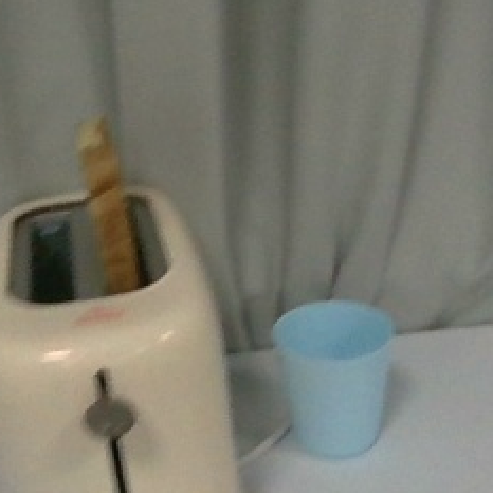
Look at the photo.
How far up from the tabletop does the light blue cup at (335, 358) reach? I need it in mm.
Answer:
80
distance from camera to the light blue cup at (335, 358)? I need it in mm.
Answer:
510
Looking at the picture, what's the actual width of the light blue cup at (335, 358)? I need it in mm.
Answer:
64
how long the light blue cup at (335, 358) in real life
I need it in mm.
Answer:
101
